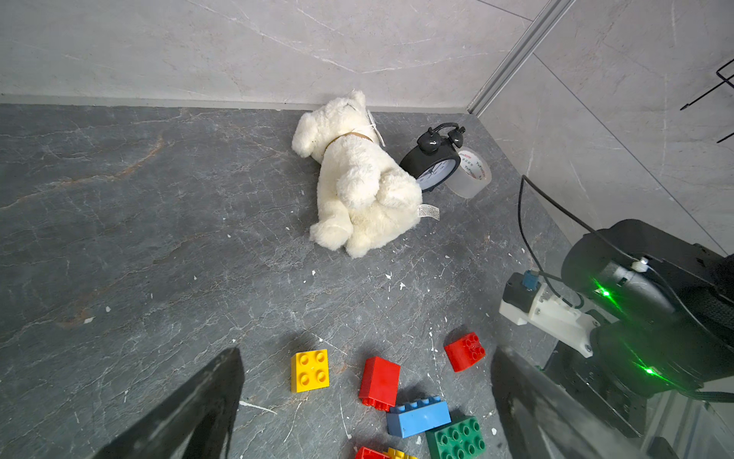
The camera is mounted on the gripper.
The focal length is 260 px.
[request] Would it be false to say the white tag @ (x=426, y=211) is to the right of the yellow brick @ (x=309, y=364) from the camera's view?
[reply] no
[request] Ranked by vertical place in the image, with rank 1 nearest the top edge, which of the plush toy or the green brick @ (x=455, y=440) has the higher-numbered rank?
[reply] the green brick
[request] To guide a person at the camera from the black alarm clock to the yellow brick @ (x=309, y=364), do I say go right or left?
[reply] left
